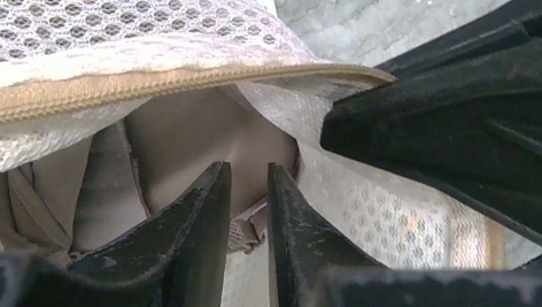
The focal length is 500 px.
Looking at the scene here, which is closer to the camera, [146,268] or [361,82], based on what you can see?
[146,268]

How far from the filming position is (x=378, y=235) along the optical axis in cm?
13.4

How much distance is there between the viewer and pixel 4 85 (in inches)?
3.82

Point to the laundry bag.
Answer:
[13,20]

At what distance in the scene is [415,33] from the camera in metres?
0.263

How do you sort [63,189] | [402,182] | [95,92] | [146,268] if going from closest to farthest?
[146,268]
[95,92]
[402,182]
[63,189]

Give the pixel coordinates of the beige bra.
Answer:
(173, 137)

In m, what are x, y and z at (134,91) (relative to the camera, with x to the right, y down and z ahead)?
(-0.028, -0.013, 0.100)

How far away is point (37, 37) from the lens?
113mm

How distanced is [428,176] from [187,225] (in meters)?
0.054

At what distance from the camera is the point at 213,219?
0.359 feet

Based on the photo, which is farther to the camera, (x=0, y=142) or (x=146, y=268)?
(x=0, y=142)

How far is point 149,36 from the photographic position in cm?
11.6

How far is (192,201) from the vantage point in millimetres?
109

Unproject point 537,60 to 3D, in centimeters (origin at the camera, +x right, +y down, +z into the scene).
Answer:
(4.5, -1.6, 8.3)

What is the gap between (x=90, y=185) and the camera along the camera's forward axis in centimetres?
18.6

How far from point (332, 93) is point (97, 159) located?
10.8 cm
